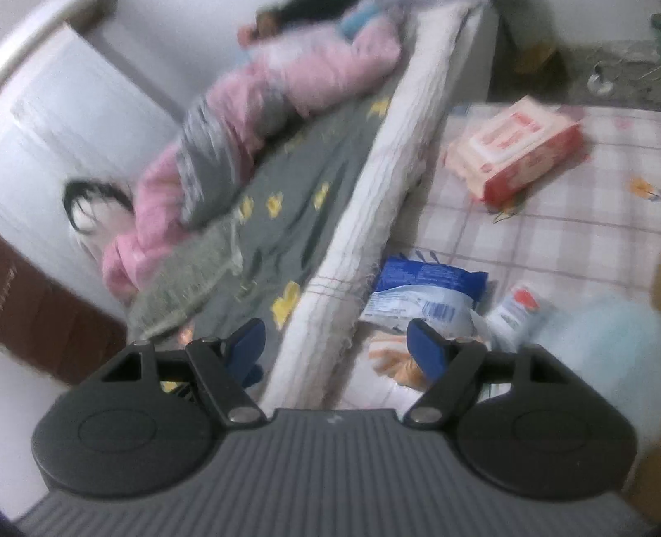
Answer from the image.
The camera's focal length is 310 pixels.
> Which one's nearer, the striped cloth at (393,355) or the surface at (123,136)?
It's the striped cloth at (393,355).
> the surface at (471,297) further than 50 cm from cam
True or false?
False
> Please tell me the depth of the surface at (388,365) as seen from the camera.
Approximately 31.4 cm.
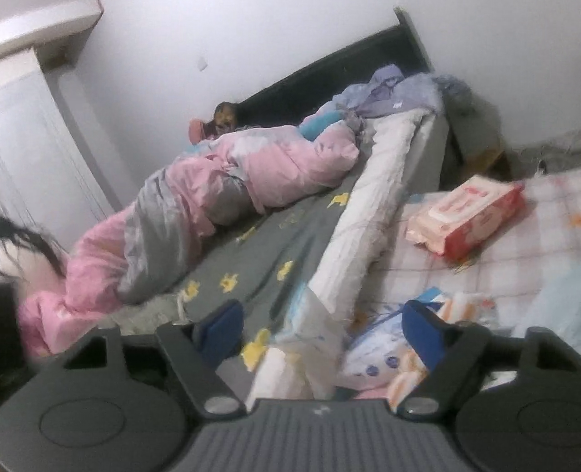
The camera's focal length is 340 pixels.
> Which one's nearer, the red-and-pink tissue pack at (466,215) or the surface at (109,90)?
It's the red-and-pink tissue pack at (466,215).
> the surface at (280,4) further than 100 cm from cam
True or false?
True
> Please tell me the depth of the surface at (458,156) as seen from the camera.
Approximately 181.4 cm.
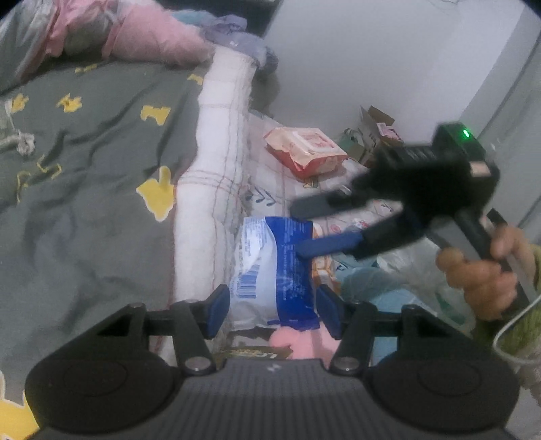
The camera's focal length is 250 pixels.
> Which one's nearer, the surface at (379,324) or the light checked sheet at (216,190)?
It's the surface at (379,324).
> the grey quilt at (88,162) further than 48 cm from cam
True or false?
False
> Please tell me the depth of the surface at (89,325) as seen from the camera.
Approximately 12.5 cm.
